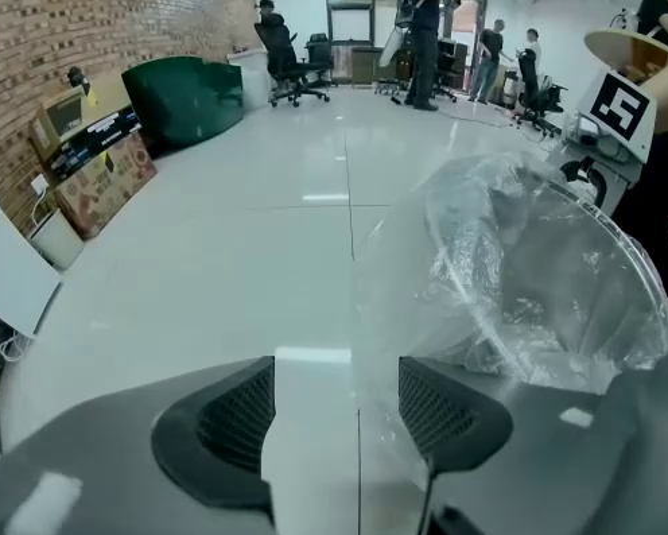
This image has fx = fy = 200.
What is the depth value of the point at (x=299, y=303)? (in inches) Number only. 16.2
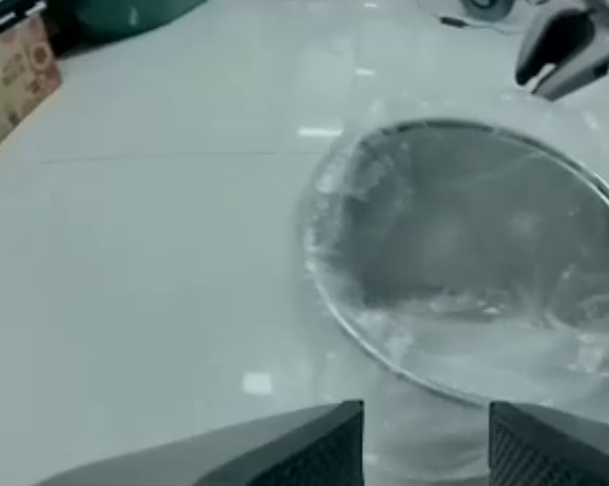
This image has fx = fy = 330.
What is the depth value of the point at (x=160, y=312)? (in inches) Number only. 21.0
